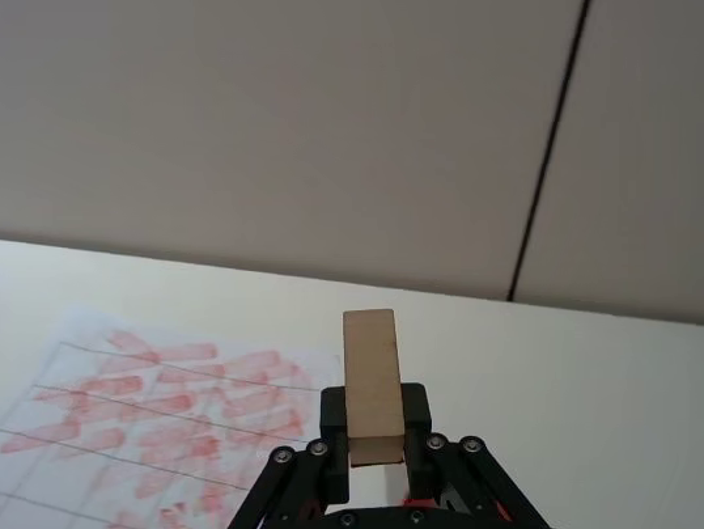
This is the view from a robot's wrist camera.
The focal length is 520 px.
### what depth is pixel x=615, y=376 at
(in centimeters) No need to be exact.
I'd say 33 cm.

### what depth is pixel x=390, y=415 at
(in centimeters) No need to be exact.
I'd say 16 cm.

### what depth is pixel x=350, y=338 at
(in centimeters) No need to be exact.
I'd say 17 cm.

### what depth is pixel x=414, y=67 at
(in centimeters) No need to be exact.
I'd say 32 cm.

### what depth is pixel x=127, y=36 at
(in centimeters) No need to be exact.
I'd say 34 cm.

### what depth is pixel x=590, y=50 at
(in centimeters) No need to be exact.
I'd say 29 cm.

